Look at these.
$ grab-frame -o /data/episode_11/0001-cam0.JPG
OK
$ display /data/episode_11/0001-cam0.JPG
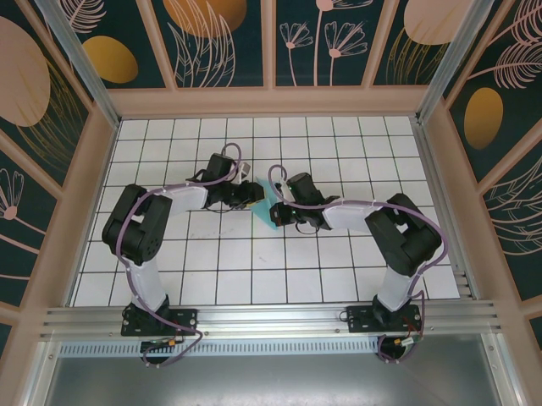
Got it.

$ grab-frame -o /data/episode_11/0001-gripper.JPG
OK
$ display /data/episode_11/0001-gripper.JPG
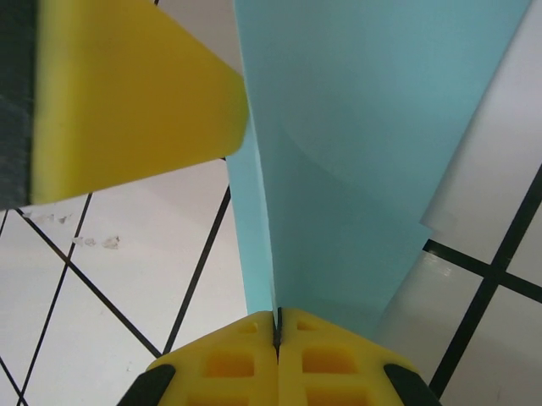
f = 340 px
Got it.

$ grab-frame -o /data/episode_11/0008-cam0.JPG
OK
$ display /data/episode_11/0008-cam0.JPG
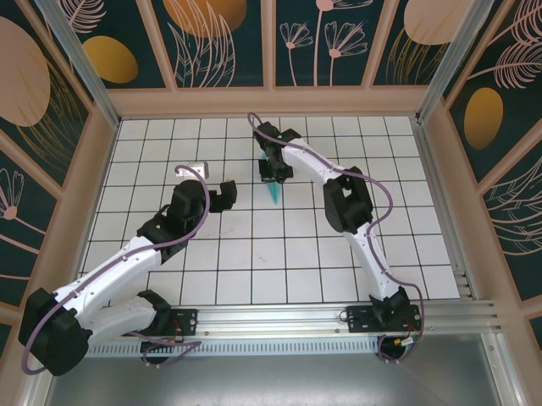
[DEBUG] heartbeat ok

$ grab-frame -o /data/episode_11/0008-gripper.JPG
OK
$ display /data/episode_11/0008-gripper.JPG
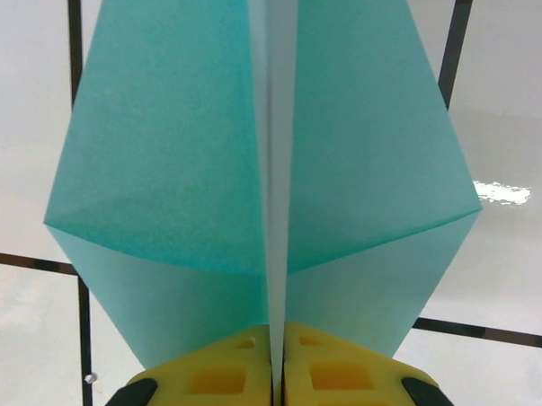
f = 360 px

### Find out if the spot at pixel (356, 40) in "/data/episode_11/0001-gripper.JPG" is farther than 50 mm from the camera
yes

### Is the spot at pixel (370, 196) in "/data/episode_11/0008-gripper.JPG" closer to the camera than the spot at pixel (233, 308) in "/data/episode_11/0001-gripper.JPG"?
yes

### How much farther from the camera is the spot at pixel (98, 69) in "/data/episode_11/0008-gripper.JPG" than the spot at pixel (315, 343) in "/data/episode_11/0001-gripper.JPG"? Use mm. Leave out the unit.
25

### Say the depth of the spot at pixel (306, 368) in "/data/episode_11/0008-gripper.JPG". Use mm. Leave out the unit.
66

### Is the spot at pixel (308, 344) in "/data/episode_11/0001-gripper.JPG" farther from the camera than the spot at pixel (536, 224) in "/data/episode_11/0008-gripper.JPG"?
no

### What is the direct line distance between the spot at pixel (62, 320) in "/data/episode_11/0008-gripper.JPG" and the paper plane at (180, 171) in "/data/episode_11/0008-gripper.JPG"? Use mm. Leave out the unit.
70

